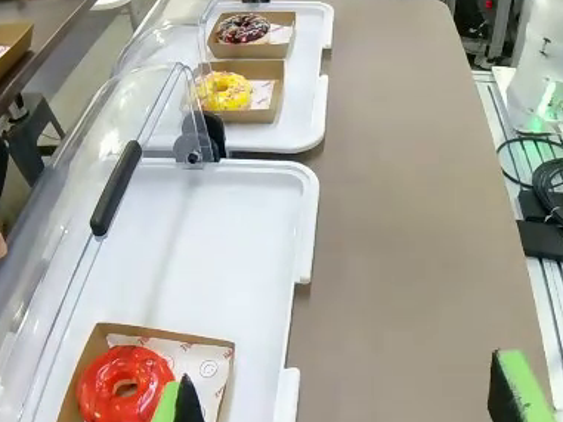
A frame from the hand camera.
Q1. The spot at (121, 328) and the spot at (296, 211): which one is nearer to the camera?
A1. The spot at (121, 328)

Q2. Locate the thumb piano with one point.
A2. The camera can't see the thumb piano from here.

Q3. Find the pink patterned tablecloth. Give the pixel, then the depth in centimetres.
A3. I can't see the pink patterned tablecloth here.

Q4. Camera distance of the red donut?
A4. 43.4 centimeters

